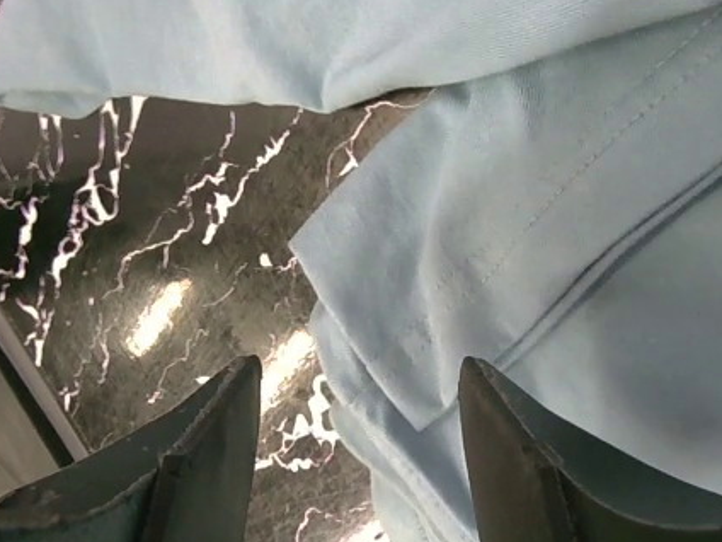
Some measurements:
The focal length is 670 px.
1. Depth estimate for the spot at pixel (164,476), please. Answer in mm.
83 mm
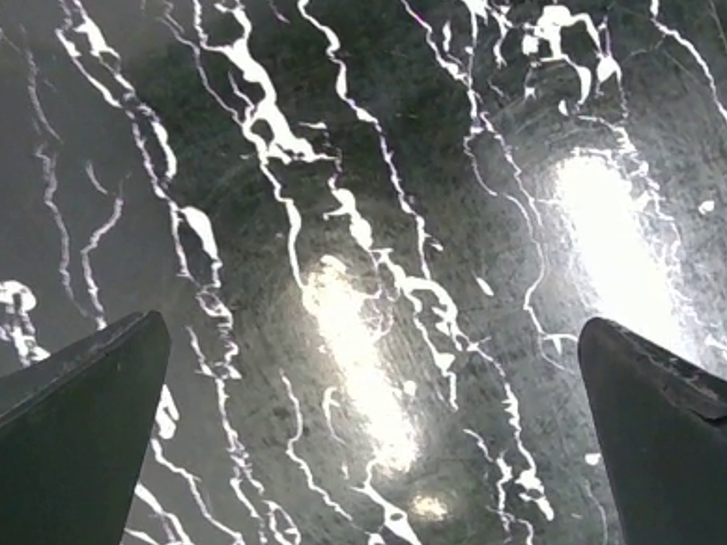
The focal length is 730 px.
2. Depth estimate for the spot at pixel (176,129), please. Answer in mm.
335 mm
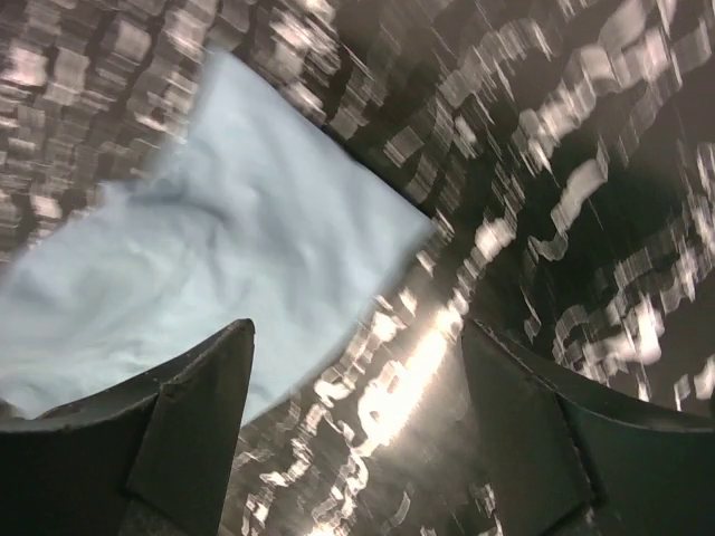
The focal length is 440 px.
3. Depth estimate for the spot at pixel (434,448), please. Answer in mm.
352 mm
